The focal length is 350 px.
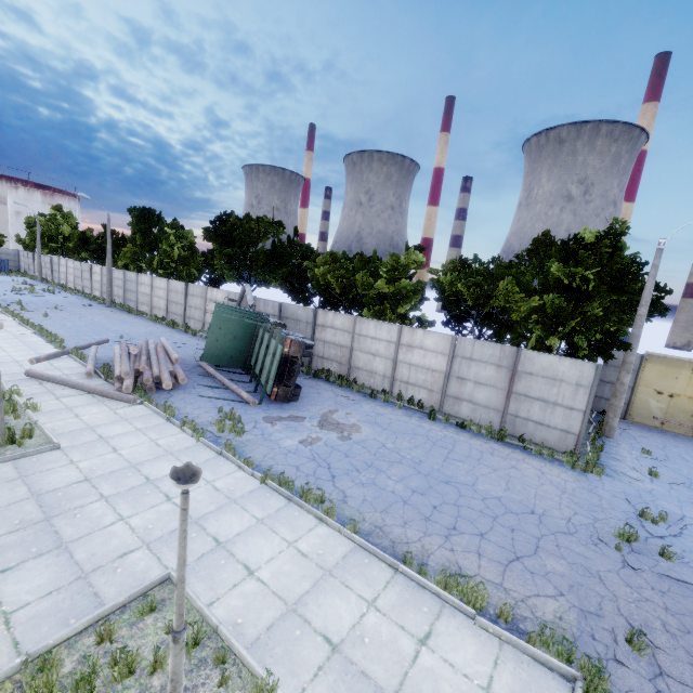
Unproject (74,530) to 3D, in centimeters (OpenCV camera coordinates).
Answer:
(-544, 367, 693)

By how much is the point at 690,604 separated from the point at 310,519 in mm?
8028

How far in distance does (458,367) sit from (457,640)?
11521mm

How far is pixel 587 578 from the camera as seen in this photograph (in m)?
7.40

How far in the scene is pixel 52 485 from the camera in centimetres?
811

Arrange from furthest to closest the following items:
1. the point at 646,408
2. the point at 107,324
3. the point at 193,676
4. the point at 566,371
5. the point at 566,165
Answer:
the point at 566,165, the point at 107,324, the point at 646,408, the point at 566,371, the point at 193,676

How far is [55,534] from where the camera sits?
6.77 m

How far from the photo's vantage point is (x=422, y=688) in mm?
4961

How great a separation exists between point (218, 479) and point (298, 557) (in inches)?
132

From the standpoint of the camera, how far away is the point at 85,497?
7.86 metres

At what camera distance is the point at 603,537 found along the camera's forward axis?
28.7ft

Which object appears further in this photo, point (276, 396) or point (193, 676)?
point (276, 396)

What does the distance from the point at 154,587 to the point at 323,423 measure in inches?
317

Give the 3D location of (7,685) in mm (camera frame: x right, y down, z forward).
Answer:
(-4294, 4294, 4383)

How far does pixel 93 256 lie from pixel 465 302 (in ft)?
171

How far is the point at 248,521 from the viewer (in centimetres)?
779

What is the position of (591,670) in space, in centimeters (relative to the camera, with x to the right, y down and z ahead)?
(368, 487, 520)

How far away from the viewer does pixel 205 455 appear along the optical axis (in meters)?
10.2

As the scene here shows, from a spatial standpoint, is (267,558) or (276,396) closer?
(267,558)

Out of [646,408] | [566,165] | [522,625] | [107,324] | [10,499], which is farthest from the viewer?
[566,165]

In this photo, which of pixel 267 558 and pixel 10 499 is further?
pixel 10 499

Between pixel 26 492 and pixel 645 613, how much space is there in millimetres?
13187

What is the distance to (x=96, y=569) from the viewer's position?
242 inches
